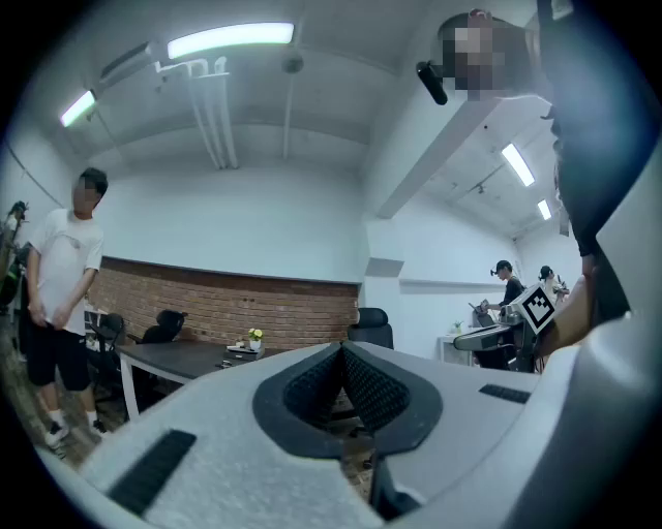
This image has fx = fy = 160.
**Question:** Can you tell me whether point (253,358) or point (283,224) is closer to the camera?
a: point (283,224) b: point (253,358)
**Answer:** b: point (253,358)

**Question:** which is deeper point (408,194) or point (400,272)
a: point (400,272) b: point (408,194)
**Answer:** a: point (400,272)

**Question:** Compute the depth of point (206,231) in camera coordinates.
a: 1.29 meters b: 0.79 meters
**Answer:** a: 1.29 meters

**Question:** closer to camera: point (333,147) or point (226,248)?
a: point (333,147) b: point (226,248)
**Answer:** b: point (226,248)

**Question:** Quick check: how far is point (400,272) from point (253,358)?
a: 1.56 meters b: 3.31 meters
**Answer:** a: 1.56 meters

